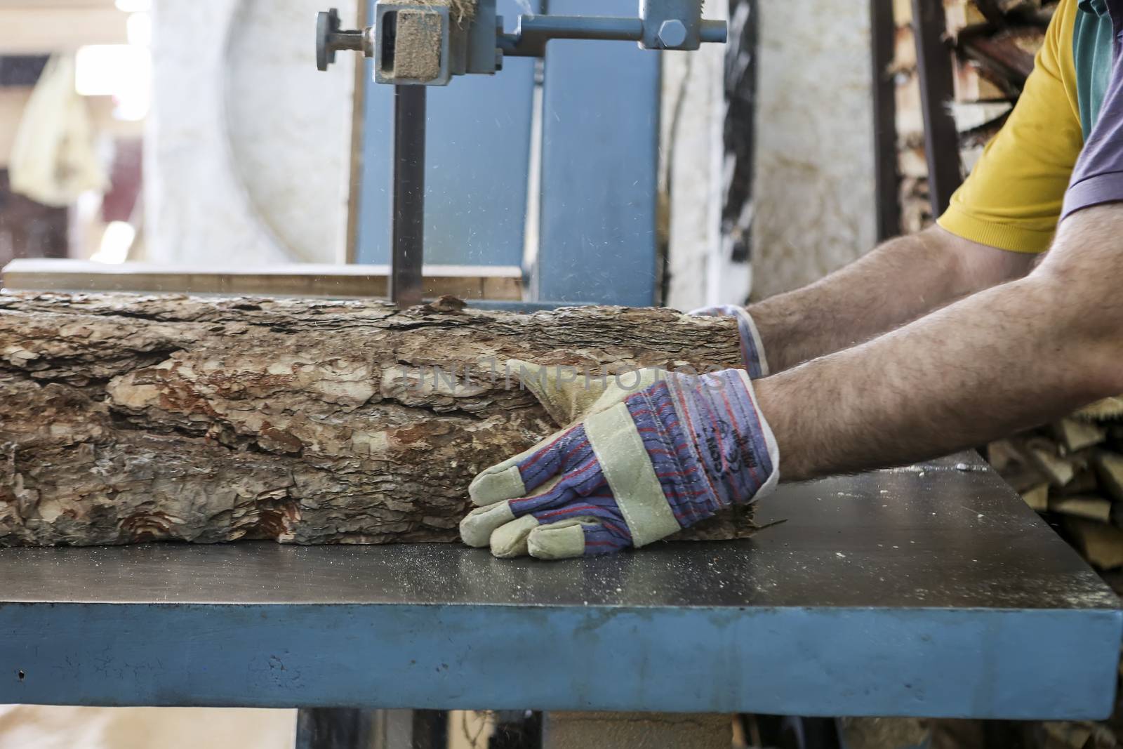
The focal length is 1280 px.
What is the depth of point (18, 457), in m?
0.875
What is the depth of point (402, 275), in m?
1.043
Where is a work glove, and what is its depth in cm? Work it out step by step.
Location: (627, 466)
Edge pixels: (460, 524), (763, 419)
Size in the image = √((763 - 460)² + (524 - 419)²) = 321 px
Actual size ≈ 21.0 cm
Distance = focal length × actual size / size in the image = 1280 × 21.0 / 321 = 83.7 cm
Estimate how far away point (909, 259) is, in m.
1.146
